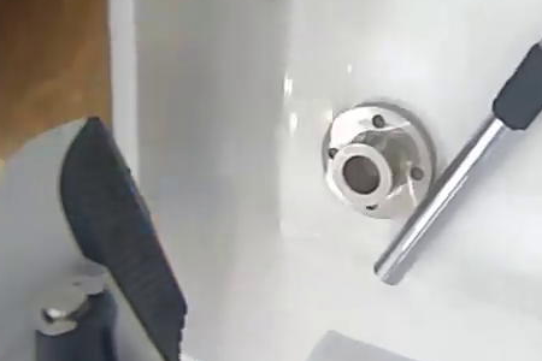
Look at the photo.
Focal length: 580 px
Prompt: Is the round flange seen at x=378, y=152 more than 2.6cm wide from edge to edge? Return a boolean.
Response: true

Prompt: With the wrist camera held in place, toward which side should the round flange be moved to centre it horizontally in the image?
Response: left

